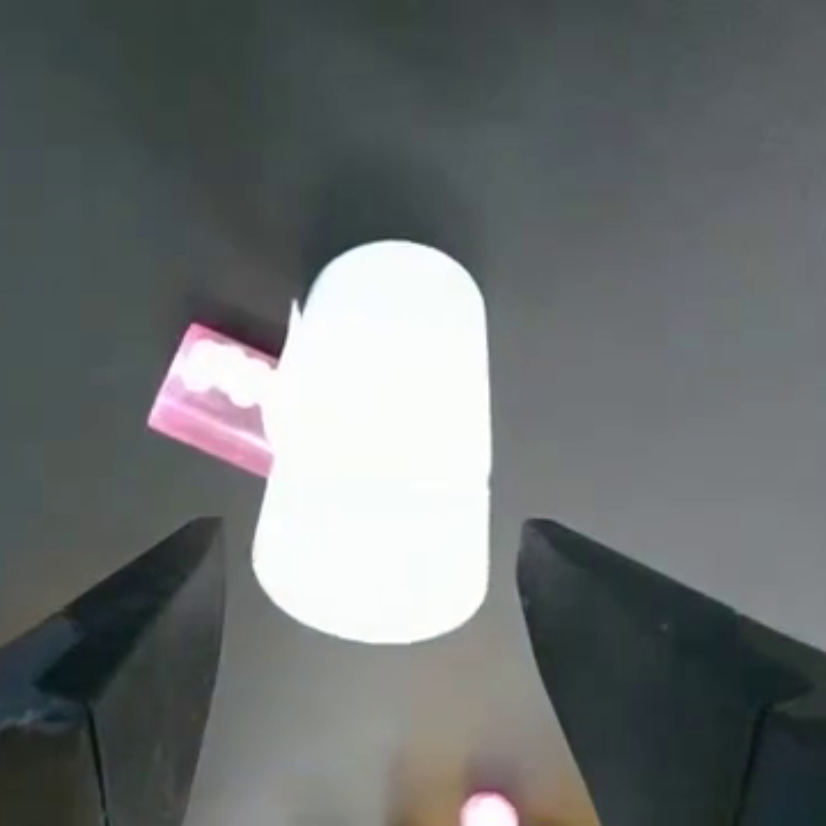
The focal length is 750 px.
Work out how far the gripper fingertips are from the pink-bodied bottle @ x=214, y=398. Roughly 0.049 m
